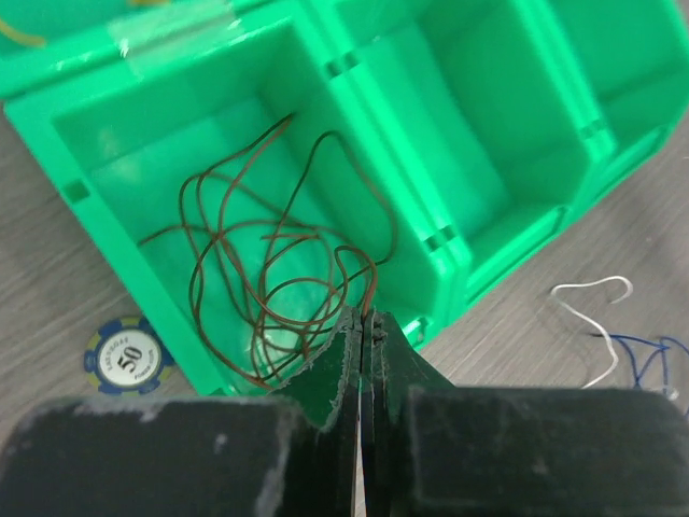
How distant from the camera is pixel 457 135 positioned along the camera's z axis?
0.31 meters

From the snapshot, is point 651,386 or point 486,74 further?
point 651,386

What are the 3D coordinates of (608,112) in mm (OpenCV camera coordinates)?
(210, -116, 354)

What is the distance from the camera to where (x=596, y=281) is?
1.153 ft

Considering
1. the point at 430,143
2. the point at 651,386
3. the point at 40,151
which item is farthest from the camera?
the point at 651,386

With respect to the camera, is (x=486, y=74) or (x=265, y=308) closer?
(x=265, y=308)

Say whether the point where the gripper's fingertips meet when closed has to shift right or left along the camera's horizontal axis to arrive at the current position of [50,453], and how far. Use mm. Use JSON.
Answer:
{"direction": "left", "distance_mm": 27}

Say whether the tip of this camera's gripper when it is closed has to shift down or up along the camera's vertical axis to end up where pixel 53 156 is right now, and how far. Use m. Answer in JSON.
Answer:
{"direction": "up", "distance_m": 0.054}

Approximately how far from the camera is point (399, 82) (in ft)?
0.99

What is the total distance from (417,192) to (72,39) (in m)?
0.14

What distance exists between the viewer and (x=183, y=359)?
0.18 metres

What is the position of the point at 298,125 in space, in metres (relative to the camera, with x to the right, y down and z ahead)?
(-0.023, -0.070, 0.246)

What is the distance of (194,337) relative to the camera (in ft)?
0.58

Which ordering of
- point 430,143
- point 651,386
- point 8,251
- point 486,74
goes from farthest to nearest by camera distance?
point 651,386, point 430,143, point 486,74, point 8,251

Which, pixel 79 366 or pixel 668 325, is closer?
pixel 79 366

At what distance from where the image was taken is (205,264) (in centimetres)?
25.1

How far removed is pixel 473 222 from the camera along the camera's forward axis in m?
0.31

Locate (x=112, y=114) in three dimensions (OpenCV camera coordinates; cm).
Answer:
(-9.1, -5.6, 18.8)

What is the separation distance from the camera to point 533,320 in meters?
0.33

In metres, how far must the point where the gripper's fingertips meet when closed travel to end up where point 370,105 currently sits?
0.10

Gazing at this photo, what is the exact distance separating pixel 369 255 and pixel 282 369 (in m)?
0.08

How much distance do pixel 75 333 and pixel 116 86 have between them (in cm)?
12.5

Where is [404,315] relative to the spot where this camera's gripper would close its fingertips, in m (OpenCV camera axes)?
(0.025, 0.012, 0.103)

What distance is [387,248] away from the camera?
241 millimetres

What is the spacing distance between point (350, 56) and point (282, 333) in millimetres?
147

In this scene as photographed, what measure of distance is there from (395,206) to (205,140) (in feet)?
0.37

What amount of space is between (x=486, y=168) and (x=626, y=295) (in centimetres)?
16.6
